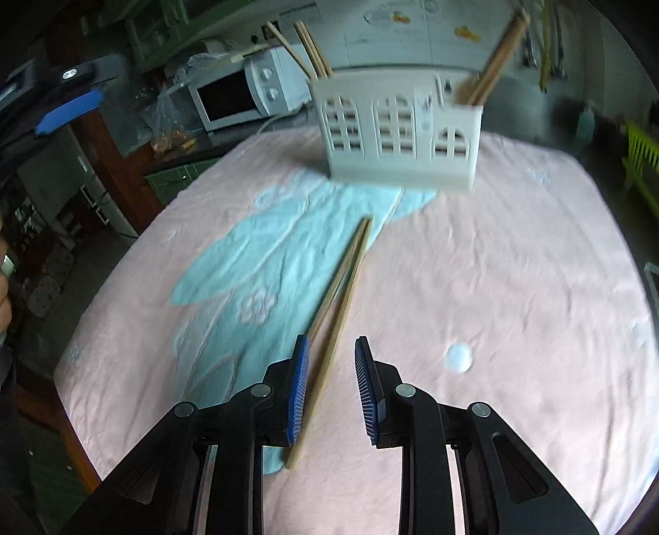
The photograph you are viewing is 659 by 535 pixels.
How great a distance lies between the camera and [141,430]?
0.157 metres

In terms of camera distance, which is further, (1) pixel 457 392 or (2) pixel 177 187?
(2) pixel 177 187

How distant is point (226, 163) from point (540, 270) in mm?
572

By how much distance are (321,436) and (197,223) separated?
0.329 meters

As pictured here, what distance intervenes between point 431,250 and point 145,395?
30.8cm

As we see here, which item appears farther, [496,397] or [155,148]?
[155,148]

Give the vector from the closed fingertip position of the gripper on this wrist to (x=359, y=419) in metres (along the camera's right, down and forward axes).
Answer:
(0.019, 0.055, 0.018)

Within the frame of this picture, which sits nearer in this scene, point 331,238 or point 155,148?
point 331,238

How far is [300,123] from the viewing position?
606mm

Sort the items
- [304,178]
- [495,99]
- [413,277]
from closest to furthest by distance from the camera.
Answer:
[413,277] < [304,178] < [495,99]

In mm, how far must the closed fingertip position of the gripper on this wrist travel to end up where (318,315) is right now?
73

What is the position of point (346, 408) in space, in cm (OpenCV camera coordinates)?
(1.2, 8.6, 15.4)

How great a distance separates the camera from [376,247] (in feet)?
0.774

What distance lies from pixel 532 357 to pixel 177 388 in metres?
0.294

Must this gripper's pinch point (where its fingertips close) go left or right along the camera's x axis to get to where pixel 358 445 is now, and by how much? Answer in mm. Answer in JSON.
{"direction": "right", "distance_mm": 18}

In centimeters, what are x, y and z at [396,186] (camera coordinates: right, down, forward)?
(8.4, -11.7, 29.3)

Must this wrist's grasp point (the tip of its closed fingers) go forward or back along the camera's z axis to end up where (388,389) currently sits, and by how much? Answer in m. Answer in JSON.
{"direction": "back", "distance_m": 0.048}

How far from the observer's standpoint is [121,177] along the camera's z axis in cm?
83.7

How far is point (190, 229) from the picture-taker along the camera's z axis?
333 millimetres

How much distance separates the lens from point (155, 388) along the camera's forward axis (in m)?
0.184

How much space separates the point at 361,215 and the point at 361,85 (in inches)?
5.77

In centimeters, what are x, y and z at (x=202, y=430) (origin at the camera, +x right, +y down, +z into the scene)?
(-4.0, 4.8, 6.3)

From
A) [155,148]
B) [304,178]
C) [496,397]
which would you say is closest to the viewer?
[496,397]

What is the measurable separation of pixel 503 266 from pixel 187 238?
0.386m

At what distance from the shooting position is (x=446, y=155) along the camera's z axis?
238 mm

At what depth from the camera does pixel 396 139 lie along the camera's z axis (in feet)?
0.804

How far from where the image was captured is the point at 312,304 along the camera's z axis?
0.692 ft
